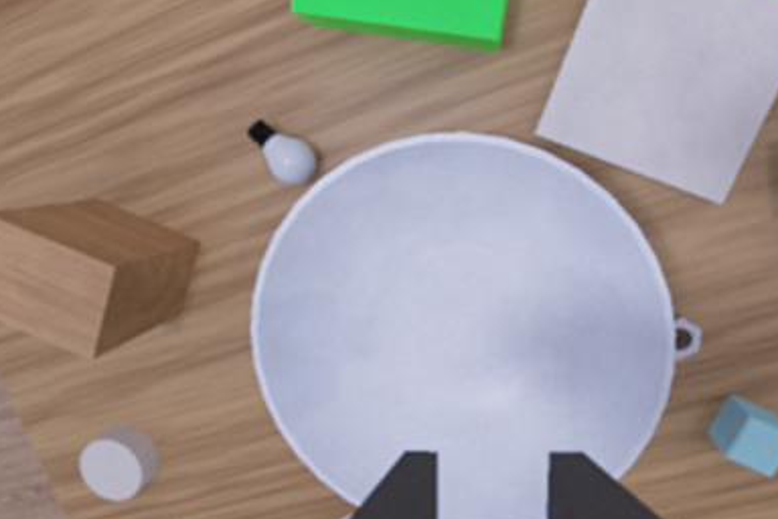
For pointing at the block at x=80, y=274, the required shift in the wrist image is up.
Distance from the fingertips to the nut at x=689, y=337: 18.9 cm.
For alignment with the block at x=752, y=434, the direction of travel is right.
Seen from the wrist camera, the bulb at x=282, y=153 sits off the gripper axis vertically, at 7.4 cm up.
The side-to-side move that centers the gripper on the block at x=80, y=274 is 17.5 cm left.
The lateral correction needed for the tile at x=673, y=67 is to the right.
